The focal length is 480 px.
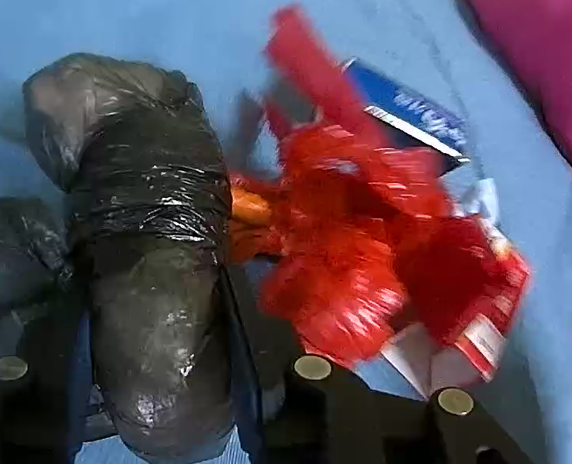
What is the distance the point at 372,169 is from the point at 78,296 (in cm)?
12.2

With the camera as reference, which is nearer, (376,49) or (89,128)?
(89,128)

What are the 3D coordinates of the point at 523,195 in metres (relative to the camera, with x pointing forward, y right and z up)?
(0.392, 0.215, 0.023)

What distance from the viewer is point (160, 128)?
0.14 metres

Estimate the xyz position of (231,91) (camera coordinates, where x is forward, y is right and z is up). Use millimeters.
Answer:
(292, -33, 88)

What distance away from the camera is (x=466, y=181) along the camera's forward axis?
13.79 inches

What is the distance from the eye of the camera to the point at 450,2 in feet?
1.99

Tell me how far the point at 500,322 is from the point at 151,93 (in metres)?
0.20

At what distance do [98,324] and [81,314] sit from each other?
11 mm

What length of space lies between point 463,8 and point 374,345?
614 mm

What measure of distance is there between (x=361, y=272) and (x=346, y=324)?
0.02 m

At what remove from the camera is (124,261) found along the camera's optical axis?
11.3 centimetres

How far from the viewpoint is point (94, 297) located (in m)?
0.11

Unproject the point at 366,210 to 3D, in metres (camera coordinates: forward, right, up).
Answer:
(0.194, 0.033, 0.008)

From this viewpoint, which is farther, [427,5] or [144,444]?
[427,5]

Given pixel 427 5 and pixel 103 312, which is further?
pixel 427 5

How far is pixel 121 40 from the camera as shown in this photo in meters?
0.27

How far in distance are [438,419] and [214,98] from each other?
0.24m

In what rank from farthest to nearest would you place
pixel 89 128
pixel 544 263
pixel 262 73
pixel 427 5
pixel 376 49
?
pixel 427 5 → pixel 376 49 → pixel 544 263 → pixel 262 73 → pixel 89 128

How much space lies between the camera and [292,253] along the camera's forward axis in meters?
0.19

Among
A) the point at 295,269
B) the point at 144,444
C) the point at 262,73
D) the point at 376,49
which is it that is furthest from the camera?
the point at 376,49

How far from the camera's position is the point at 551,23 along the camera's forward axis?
1.601 ft

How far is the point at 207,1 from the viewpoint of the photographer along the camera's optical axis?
1.087 ft
